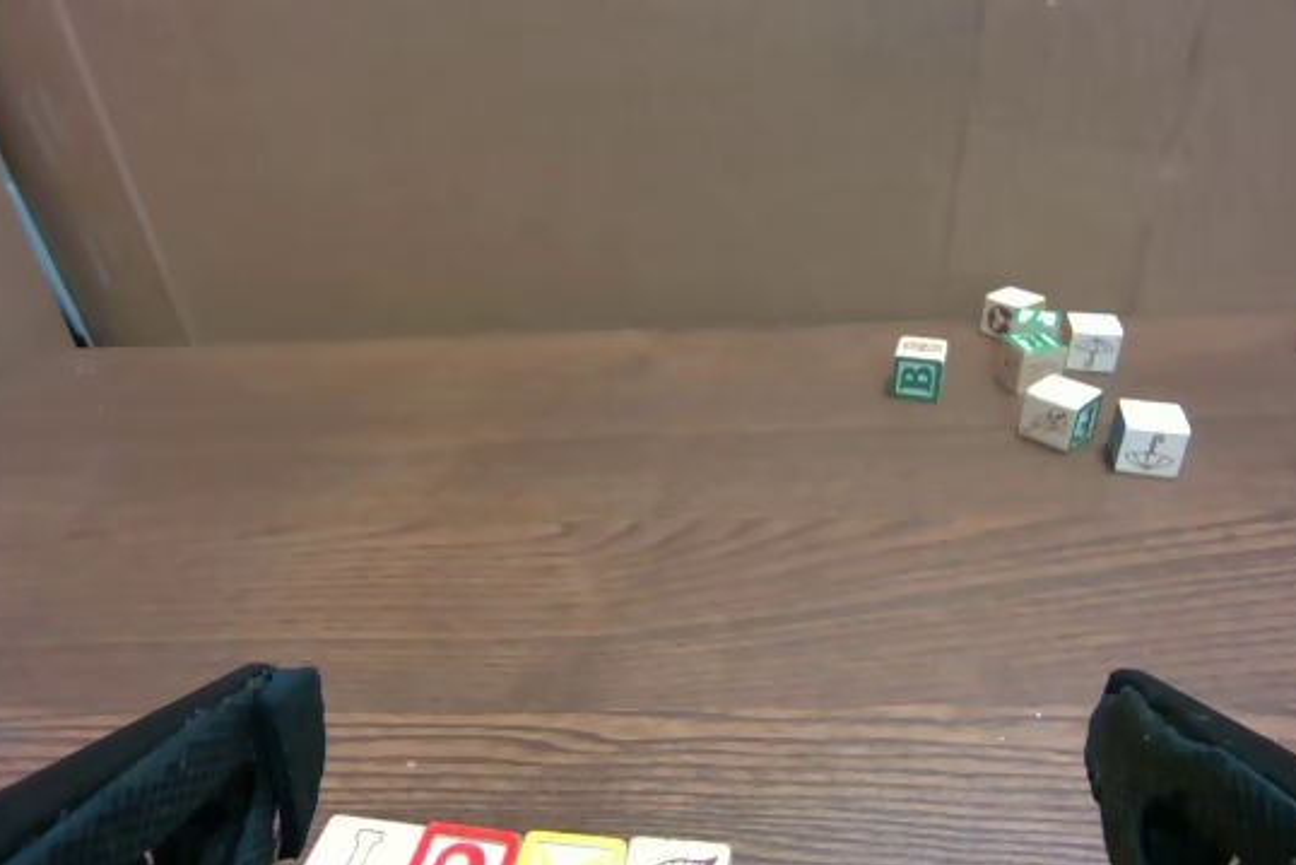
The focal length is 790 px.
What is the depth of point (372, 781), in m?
0.28
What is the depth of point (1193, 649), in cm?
30.8
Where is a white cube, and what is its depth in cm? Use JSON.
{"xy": [1150, 430], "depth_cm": 39.7}
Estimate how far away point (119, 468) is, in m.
0.48
